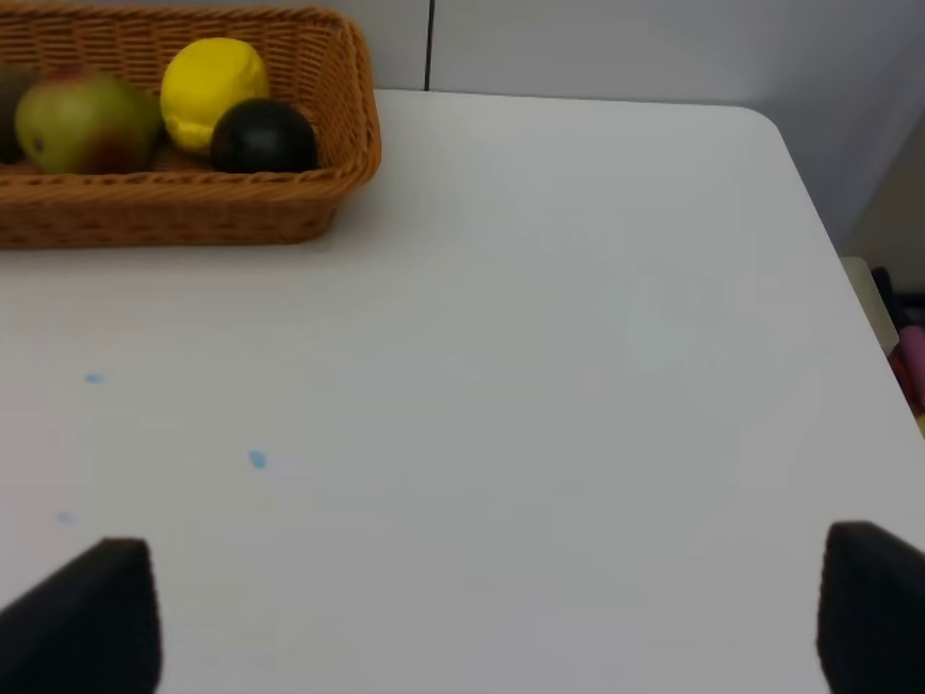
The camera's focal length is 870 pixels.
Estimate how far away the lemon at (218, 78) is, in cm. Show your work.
Actual span ≈ 7.4 cm
Opposite edges: (167, 127), (252, 47)
Span in pixels = √((252 − 167)² + (127 − 47)²) = 117 px
Distance = focal length × actual span / span in pixels = 870 × 7.4 / 117 = 55.0 cm
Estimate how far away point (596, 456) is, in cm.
46.3
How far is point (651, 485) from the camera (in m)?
0.45
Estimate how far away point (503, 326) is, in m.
0.52
